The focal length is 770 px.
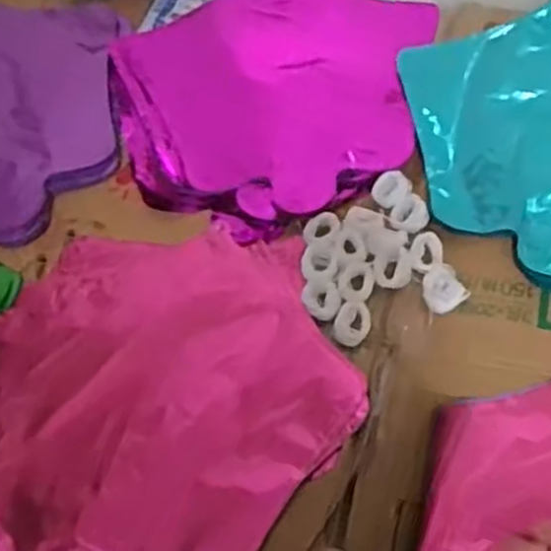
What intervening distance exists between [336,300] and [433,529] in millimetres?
158

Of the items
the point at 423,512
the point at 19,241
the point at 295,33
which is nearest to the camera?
the point at 423,512

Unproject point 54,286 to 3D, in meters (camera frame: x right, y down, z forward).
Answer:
(-0.147, 0.008, 0.545)

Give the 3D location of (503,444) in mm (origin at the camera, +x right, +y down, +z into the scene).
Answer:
(134, 99, 436)

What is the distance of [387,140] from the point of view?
569 mm

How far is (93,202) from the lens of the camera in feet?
1.928

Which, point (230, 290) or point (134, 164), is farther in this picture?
point (134, 164)

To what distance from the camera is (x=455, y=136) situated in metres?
0.552

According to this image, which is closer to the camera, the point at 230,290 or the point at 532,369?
the point at 532,369

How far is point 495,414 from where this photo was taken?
443 millimetres

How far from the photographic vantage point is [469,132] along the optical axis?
1.809 feet

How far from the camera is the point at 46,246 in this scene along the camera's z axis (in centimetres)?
57.1

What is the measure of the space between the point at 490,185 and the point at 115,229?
0.881 ft

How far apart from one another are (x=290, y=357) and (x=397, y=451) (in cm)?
8.9

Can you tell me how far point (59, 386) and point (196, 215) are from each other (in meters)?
0.150

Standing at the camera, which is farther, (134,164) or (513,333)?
(134,164)

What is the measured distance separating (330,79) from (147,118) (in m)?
0.145

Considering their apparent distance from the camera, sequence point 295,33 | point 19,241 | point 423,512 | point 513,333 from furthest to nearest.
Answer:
1. point 295,33
2. point 19,241
3. point 513,333
4. point 423,512

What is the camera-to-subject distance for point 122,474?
0.461m

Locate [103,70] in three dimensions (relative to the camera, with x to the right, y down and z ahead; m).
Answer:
(-0.133, -0.161, 0.645)

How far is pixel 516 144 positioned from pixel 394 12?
0.560 ft

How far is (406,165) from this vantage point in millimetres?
553

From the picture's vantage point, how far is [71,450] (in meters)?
0.477
